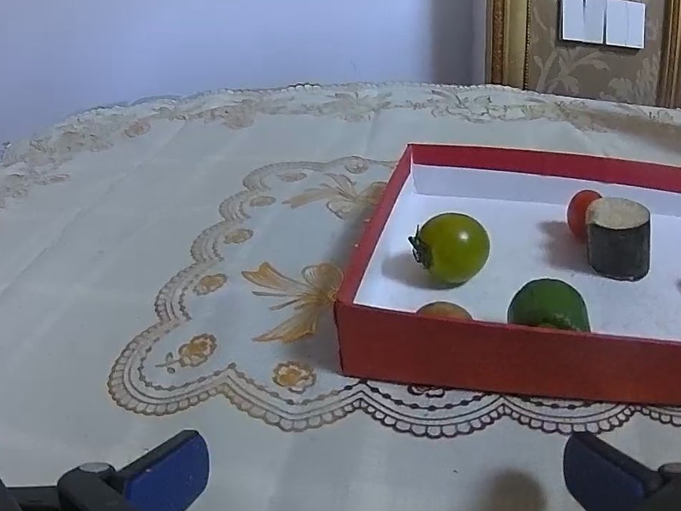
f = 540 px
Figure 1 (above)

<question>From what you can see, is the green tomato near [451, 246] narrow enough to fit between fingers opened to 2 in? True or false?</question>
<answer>true</answer>
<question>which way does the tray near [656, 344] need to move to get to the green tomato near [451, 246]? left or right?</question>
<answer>left</answer>
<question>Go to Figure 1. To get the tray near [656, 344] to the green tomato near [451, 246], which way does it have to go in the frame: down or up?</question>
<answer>up</answer>
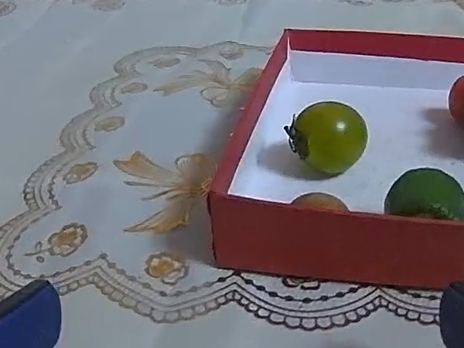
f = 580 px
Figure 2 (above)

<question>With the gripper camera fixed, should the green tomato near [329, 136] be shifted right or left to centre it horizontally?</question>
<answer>left</answer>
